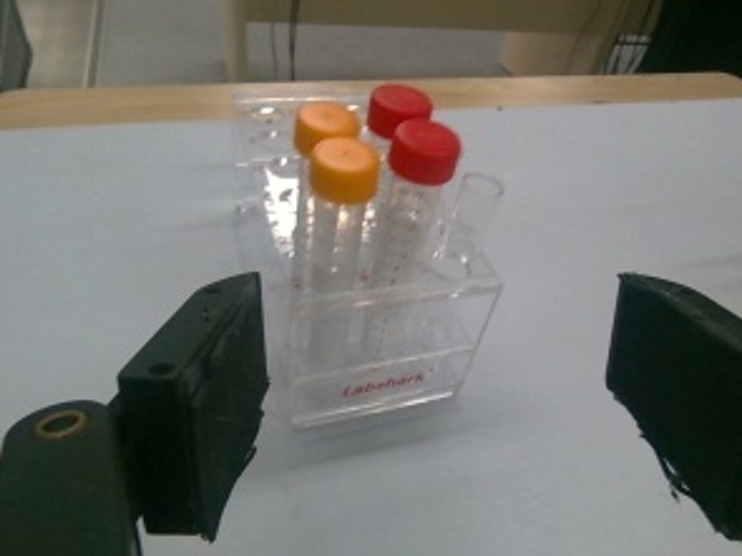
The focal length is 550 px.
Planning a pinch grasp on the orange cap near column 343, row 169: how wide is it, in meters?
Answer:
Around 0.020 m.
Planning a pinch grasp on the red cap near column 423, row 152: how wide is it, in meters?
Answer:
Around 0.019 m.
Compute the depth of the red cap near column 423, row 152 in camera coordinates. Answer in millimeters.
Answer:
Around 158 mm.
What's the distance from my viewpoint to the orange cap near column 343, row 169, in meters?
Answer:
Around 0.155 m.
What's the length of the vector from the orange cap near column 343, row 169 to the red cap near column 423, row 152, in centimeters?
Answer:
Around 2.4 cm.
